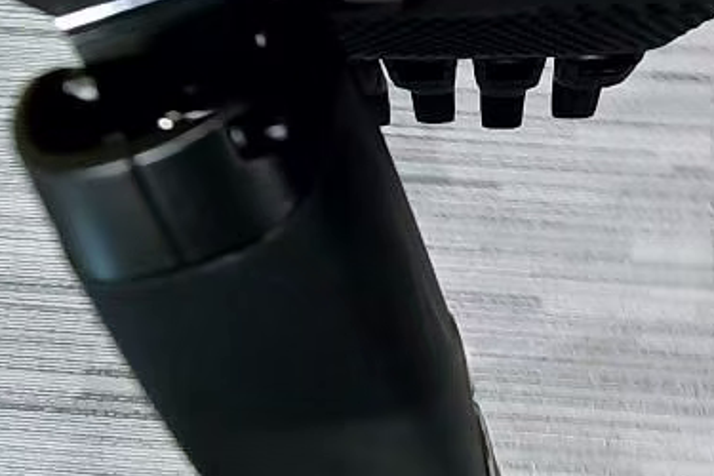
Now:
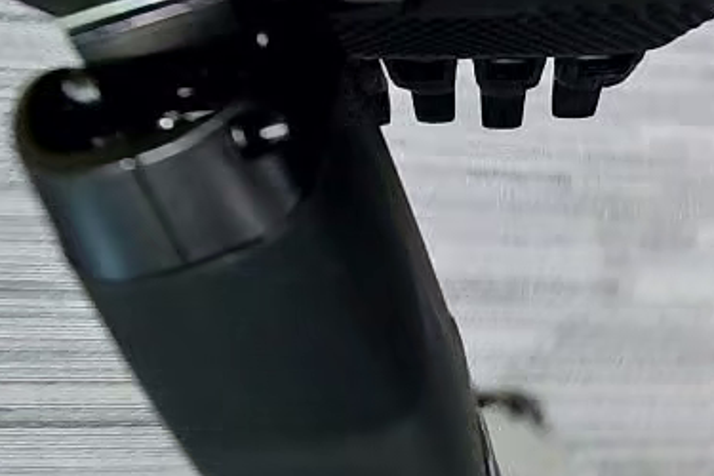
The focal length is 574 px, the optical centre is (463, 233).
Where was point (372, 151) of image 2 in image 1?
on the gripper
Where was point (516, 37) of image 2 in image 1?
on the gripper
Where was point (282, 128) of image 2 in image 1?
on the gripper
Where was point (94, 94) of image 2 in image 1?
on the gripper
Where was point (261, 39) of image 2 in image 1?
on the gripper
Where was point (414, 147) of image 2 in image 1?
hidden
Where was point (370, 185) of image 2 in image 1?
on the gripper
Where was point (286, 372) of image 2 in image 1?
on the gripper
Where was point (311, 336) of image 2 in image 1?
on the gripper
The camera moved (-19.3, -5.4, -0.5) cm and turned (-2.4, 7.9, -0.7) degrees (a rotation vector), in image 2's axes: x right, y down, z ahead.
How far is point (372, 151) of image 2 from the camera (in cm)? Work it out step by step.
In image 1: it moves with the camera, so can't triangulate
Depth ≈ 6.6 cm
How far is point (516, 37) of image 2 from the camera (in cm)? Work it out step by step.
In image 1: it moves with the camera, so can't triangulate
Depth ≈ 7.6 cm
